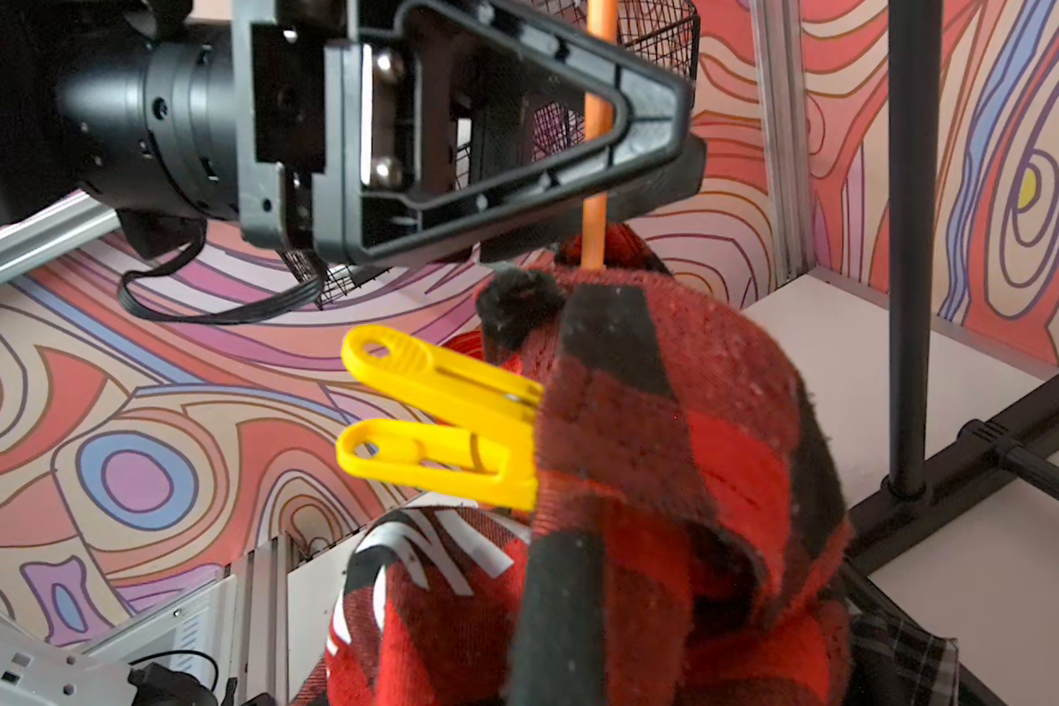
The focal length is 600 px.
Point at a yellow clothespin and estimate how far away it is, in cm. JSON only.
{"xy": [471, 395], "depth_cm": 10.4}
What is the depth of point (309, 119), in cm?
15.6
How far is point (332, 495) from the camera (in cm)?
72.1
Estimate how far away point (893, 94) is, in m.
0.30
